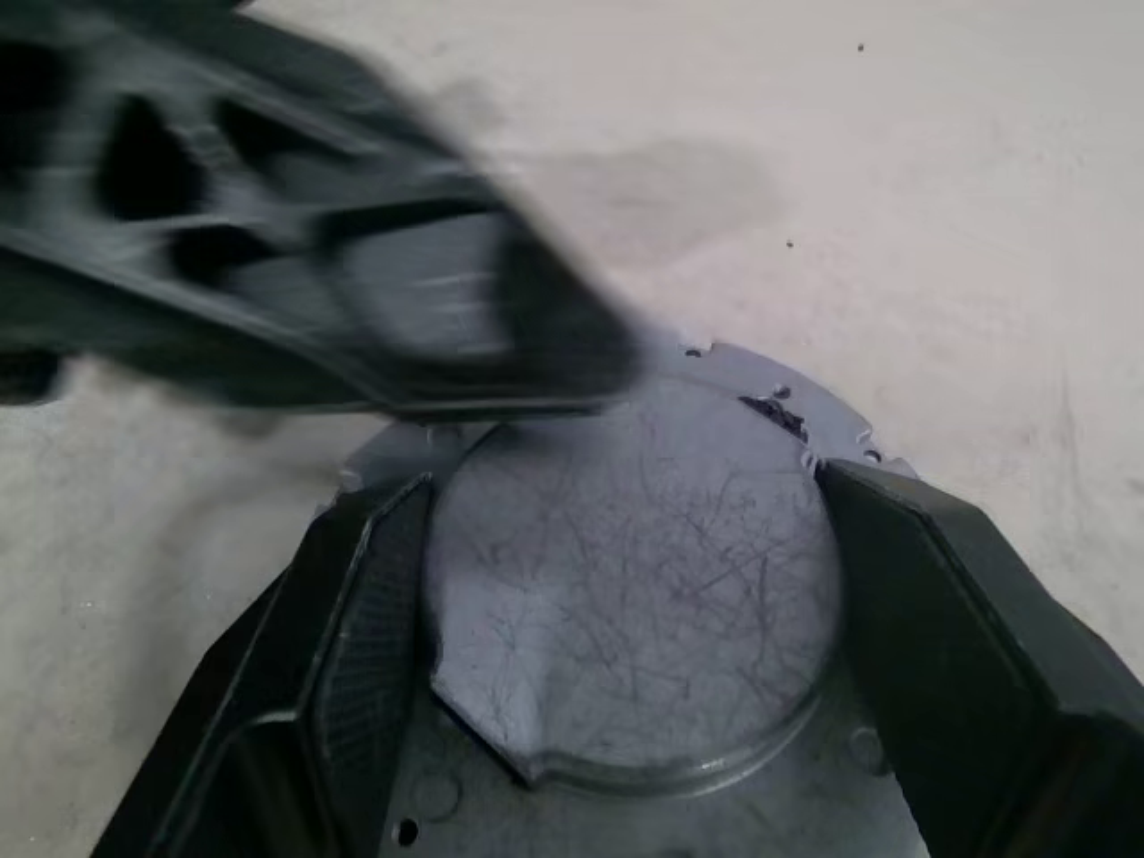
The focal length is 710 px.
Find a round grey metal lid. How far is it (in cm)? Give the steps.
Location: (633, 588)
Endpoints: (429, 598), (840, 572)
Apparent span = sqrt((840 - 429)^2 + (598 - 572)^2) = 412 px
Actual span: about 5.3 cm
Depth = focal length * actual span / apparent span = 710 * 5.3 / 412 = 9.1 cm
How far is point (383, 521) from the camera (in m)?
0.081
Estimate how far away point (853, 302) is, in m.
0.159
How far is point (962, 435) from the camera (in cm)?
13.8
